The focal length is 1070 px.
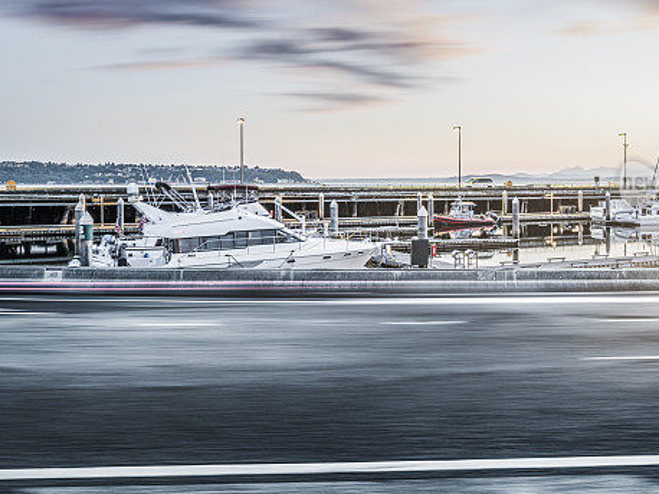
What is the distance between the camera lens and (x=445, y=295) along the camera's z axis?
1656cm

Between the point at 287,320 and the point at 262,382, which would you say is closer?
the point at 262,382

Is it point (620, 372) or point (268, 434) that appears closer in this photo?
point (268, 434)

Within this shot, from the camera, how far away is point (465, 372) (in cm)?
897

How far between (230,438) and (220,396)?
4.74ft

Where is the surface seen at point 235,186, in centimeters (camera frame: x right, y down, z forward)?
(-573, -368, 6504)

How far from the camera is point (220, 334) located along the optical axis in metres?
11.8

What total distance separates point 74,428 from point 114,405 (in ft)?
2.65

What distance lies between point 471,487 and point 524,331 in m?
6.75

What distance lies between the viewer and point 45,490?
17.3ft

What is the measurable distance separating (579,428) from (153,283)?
41.8 ft

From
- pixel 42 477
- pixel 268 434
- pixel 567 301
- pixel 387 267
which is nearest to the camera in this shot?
pixel 42 477

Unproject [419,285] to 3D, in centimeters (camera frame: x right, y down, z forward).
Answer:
(148, 64, 1756)

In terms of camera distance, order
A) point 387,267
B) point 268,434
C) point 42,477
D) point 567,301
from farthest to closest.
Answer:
point 387,267 > point 567,301 > point 268,434 > point 42,477

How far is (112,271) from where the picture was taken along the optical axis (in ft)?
61.6

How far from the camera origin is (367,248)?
39518mm

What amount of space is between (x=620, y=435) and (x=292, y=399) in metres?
2.41

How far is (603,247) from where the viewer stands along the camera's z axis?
7923 centimetres

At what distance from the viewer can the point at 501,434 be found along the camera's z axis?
653 cm

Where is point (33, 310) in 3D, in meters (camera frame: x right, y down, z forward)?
(-4.06, 0.86, 14.90)

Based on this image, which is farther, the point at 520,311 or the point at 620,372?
the point at 520,311

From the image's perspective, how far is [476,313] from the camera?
45.9ft

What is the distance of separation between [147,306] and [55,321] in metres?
2.34
